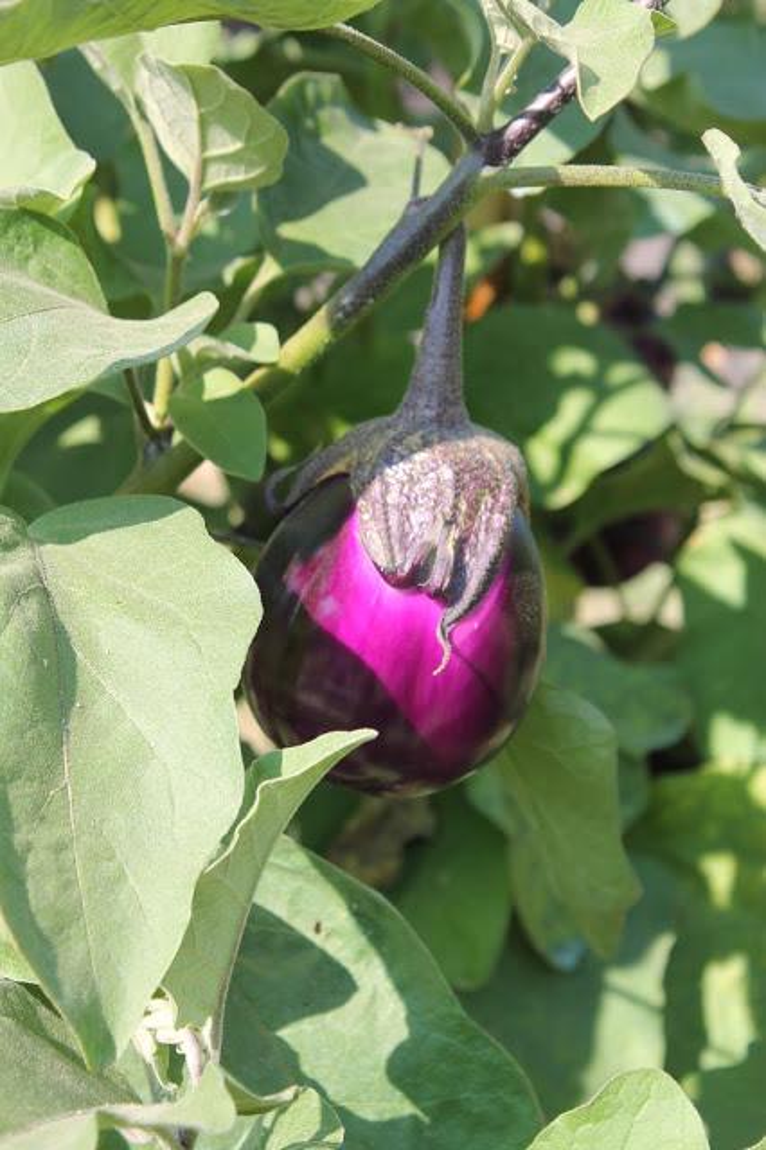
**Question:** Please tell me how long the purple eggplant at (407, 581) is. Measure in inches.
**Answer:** approximately 7.4 inches

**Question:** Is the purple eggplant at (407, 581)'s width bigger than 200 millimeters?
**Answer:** no

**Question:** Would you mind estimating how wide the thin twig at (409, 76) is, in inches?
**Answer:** approximately 0.2 inches

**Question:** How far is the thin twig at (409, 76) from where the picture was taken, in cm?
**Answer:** approximately 86.5 centimeters

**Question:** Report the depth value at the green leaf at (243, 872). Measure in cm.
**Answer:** approximately 80.2 centimeters

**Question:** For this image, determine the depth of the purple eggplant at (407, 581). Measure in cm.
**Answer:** approximately 89.1 centimeters

